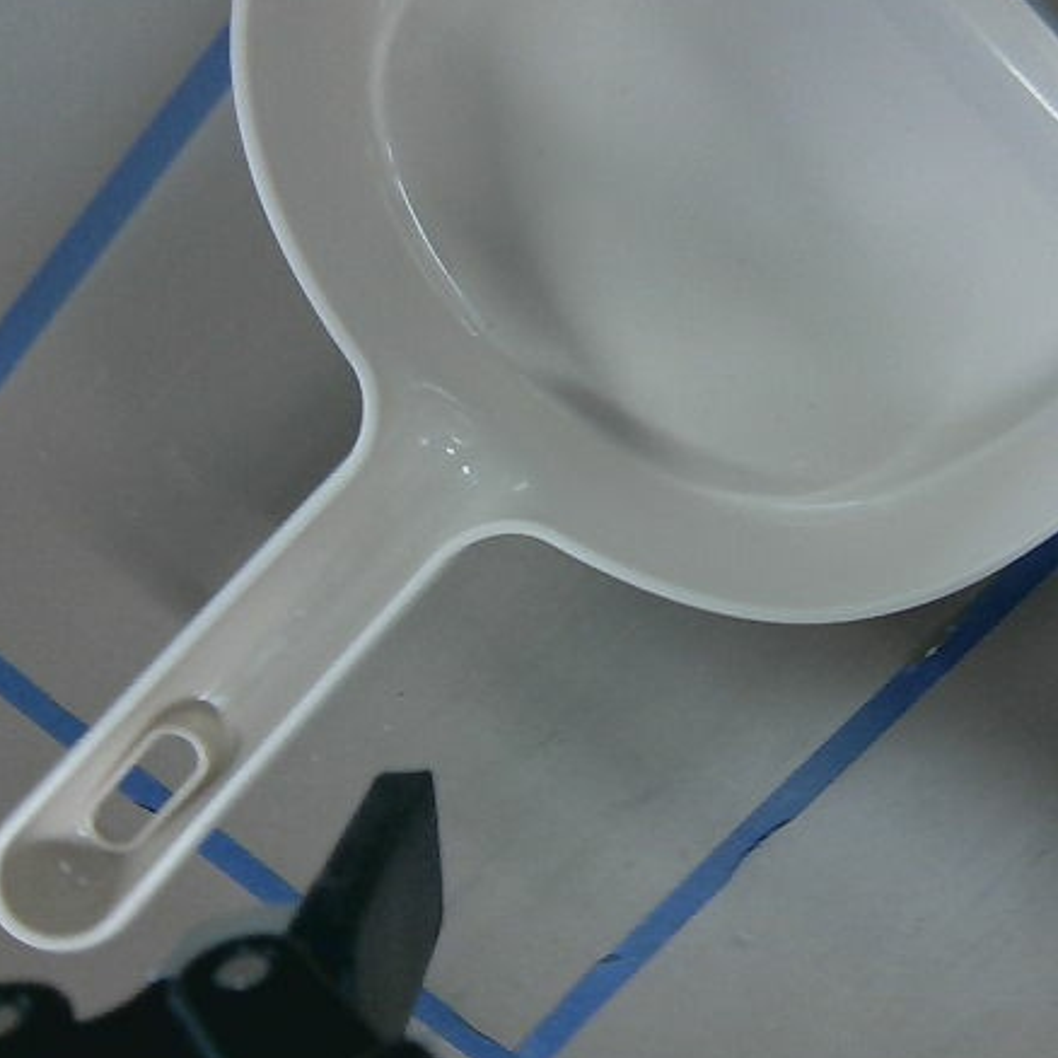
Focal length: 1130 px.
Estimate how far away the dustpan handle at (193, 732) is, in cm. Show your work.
Physical span ~ 13.6 cm
Opposite edges: (11, 931), (467, 435)
Span in the image = sqrt((467 - 11)**2 + (931 - 435)**2) = 674 px
Depth = focal length * physical span / span in the image = 1130 * 13.6 / 674 = 22.8 cm
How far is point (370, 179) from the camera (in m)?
0.281
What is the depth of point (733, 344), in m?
0.289
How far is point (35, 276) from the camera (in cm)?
29.0
